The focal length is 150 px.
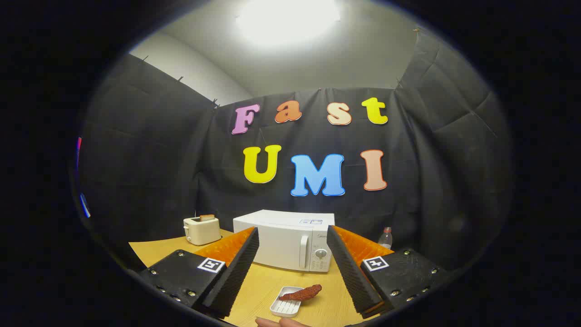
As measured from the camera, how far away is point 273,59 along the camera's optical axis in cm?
153.9

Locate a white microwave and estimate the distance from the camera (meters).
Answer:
(283, 243), 0.472 meters

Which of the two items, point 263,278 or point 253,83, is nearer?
point 263,278

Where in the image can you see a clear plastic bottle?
[385, 238]

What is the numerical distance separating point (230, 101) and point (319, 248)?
2.361 meters

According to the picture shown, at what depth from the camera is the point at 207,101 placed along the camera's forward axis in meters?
1.208

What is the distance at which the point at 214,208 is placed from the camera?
3.484 feet

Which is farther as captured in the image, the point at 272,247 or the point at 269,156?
the point at 269,156

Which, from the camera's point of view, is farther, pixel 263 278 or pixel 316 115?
pixel 316 115

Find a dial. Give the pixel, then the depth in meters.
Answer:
(321, 254), 0.430 meters

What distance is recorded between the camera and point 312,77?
195.2 cm

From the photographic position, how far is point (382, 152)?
2.869ft

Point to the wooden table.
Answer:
[268,284]

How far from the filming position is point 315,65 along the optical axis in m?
1.675

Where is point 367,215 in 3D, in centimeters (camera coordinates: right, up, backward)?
(44.9, -33.3, -81.0)

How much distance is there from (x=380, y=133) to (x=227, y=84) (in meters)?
2.270

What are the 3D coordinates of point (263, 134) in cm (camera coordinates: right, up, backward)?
(-25.9, 31.4, -112.5)

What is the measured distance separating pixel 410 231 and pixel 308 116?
122.2 cm

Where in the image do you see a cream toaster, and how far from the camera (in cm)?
(202, 230), 62.0 cm

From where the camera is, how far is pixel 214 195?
1095mm

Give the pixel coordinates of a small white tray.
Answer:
[286, 307]

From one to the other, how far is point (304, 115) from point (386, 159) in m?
0.706

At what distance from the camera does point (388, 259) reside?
6.6 cm
